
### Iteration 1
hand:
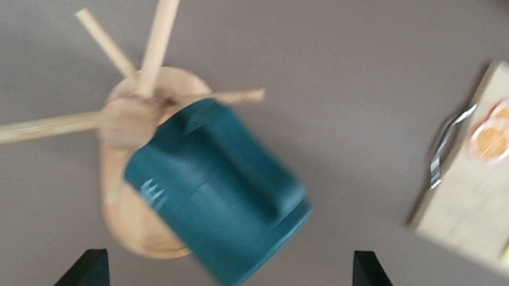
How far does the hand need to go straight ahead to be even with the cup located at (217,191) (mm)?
69 millimetres.
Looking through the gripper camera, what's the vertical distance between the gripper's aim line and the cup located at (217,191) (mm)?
Up 16 millimetres.

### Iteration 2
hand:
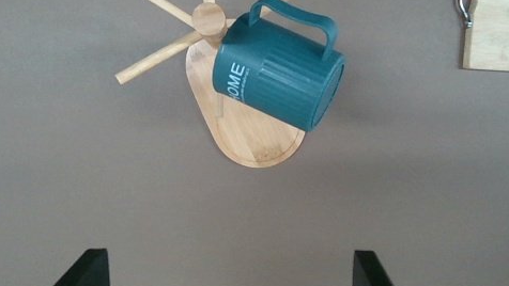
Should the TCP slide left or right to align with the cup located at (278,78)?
Right.
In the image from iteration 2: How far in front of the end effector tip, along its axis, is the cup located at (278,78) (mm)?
185 millimetres.
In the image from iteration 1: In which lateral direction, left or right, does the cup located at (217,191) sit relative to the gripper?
Left.
